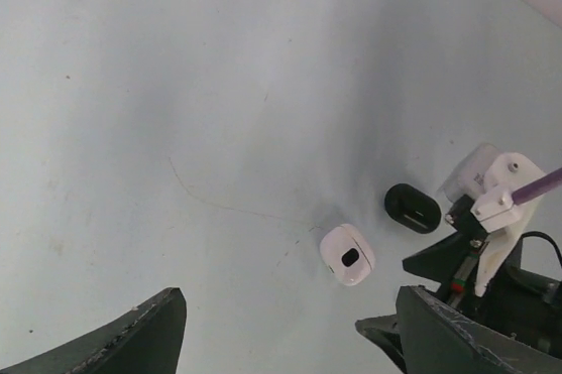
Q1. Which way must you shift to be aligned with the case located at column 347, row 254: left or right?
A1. My answer: right.

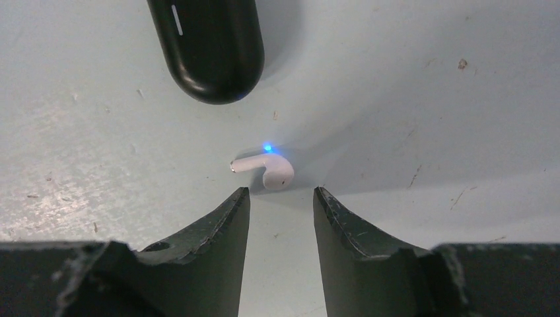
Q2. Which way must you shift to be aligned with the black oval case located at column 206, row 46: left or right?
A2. My answer: left.

